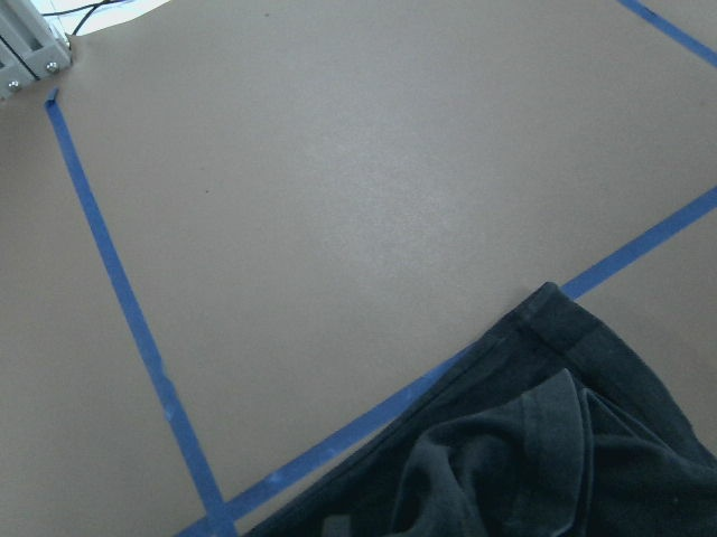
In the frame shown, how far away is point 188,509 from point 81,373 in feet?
0.346

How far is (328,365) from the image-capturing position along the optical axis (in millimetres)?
278

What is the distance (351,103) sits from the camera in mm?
364

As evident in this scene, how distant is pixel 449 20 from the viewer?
387mm

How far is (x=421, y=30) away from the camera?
0.386 meters

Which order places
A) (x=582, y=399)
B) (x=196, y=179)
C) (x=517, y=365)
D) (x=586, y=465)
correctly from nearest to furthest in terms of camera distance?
(x=586, y=465) < (x=582, y=399) < (x=517, y=365) < (x=196, y=179)

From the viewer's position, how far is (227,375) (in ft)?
0.932

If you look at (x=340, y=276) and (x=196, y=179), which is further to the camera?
(x=196, y=179)

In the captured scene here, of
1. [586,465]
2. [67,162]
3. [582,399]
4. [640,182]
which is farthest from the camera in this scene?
[67,162]

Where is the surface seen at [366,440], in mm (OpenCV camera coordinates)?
(3, 86, 257)

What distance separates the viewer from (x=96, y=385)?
29.3cm

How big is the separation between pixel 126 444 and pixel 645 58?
395 mm

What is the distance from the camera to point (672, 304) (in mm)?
265

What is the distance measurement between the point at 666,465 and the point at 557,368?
60 mm

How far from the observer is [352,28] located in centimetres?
39.9

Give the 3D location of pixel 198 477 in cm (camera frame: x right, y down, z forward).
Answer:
(-8.1, 10.6, 26.1)

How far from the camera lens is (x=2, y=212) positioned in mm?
366

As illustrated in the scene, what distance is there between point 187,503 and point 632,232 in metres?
0.274

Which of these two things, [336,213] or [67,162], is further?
[67,162]

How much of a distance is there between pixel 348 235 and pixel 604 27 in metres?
0.235

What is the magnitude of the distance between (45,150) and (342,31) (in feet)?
0.793

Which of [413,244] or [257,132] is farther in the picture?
[257,132]

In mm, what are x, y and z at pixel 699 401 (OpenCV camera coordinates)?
(159, 63, 242)
